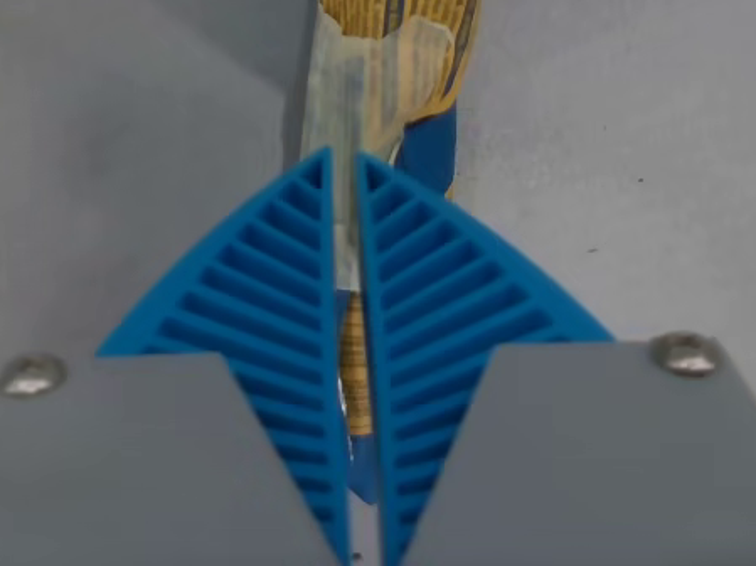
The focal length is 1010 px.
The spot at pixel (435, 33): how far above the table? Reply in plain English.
Its height is 1.2 inches.
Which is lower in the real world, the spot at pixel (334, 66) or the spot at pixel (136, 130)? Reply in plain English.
The spot at pixel (136, 130) is lower.
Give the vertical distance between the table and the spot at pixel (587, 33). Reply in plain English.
It's 0.0 inches up.
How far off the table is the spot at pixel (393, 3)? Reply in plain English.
Its height is 1.4 inches.
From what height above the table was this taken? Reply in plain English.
It's 8.5 inches up.
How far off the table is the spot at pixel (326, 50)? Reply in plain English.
It's 1.0 inches up.
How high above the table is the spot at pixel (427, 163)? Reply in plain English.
It's 0.9 inches up.
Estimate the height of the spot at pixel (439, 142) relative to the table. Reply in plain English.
It's 0.8 inches up.
